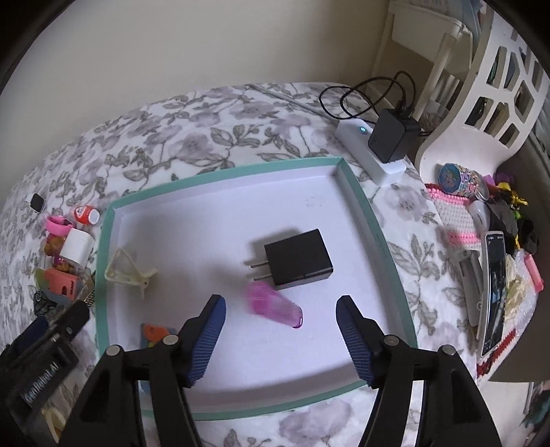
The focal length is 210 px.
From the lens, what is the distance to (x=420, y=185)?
0.873ft

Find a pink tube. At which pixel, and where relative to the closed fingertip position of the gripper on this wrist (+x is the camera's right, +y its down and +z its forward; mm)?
[275,304], offset (-4, 17, 51)

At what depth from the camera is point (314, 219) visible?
22.6 centimetres

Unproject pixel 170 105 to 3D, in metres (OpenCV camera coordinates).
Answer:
(-0.225, -0.286, 0.329)

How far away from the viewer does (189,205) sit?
0.742 feet

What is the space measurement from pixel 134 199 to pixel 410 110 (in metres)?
0.332

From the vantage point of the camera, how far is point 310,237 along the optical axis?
183mm

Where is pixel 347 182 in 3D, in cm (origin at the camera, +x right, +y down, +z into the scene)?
(7.9, -7.0, 23.0)

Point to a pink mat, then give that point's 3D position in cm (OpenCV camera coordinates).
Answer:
[457,220], at (30.2, -3.8, 26.3)

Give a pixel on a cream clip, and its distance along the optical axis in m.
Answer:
[125, 270], 0.173 m

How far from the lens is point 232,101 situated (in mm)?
326

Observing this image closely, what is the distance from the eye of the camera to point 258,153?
267mm

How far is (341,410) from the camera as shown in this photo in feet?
0.480

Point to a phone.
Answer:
[495,289]

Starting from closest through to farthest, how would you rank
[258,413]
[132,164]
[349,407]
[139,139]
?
[258,413], [349,407], [132,164], [139,139]

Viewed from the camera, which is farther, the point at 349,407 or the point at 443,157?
the point at 443,157

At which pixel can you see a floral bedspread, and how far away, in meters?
[206, 127], 0.291 meters

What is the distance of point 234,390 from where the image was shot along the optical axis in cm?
15.3

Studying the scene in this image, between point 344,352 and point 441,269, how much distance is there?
0.166 m

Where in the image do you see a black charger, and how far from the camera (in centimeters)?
[384,144], 21.8 centimeters

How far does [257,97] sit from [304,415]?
47.8 centimetres

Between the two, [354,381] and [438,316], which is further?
[438,316]

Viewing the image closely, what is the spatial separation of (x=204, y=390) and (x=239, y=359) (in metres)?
0.048
